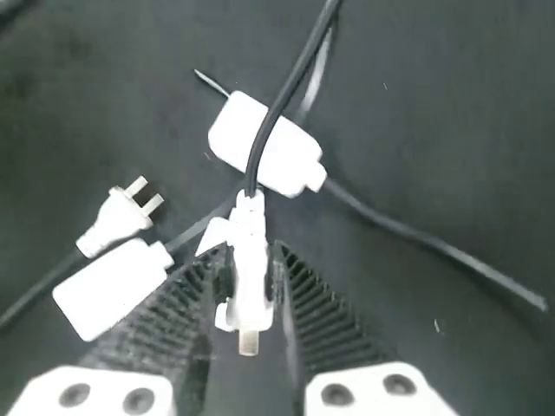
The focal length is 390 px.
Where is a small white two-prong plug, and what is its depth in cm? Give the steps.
Location: (122, 218)
Edge pixels: (107, 199), (127, 236)
Span in the image = sqrt((127 - 107)**2 + (236 - 199)**2) = 42 px
Real span ~ 2.2 cm
Depth = focal length * real span / span in the image = 390 * 2.2 / 42 = 20.4 cm
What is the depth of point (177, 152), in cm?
21.7
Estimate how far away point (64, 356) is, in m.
0.214
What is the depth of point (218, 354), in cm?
21.3
